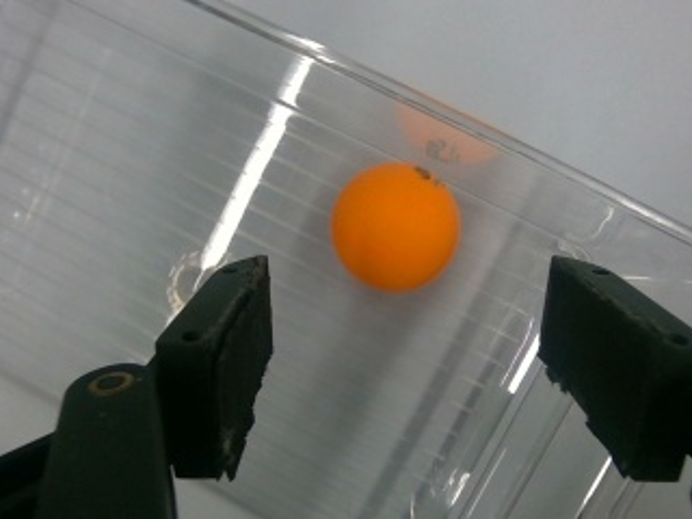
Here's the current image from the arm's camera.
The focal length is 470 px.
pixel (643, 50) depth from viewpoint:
6.3 inches
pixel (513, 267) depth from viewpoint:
6.8 inches
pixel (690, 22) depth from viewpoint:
6.2 inches
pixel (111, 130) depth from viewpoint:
7.5 inches
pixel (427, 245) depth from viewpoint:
5.5 inches
